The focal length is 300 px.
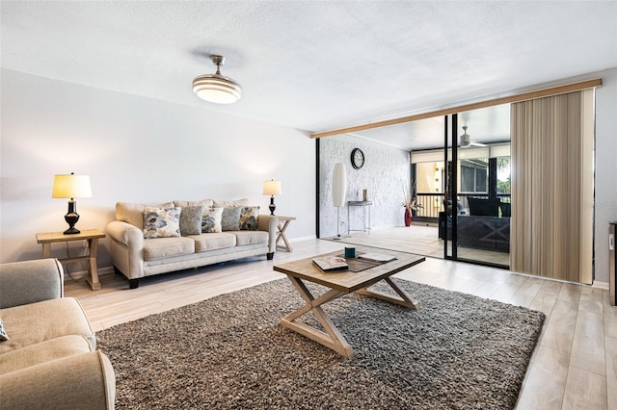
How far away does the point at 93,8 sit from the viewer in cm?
199

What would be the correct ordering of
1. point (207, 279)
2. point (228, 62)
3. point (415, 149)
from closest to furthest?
point (228, 62) → point (207, 279) → point (415, 149)

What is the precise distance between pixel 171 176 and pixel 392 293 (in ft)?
10.7

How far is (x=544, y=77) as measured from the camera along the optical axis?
123 inches

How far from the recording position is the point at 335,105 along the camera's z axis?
419 centimetres

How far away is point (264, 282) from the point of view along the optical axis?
318 cm

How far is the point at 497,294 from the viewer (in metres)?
2.82

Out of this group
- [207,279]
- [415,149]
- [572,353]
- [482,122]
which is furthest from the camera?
[415,149]

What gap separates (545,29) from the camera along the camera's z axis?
7.27 ft

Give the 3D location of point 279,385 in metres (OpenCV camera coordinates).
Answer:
(-0.15, 0.92, 1.50)

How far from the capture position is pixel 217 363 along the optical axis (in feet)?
5.55

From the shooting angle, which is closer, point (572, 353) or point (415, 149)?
point (572, 353)

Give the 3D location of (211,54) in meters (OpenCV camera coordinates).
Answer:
(-0.87, -1.35, 2.65)

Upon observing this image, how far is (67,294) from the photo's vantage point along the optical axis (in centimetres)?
284

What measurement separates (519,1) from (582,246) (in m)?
2.60

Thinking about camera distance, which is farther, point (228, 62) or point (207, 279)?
point (207, 279)

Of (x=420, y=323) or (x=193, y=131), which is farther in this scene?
(x=193, y=131)

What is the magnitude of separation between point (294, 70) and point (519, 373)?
2964 mm

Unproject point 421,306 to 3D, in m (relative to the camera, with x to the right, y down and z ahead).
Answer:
(0.95, 0.86, 2.49)

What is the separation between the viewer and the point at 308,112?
4531 millimetres

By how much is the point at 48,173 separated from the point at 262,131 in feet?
9.70

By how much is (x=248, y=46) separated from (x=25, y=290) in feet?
7.39

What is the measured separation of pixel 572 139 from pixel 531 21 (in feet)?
5.49
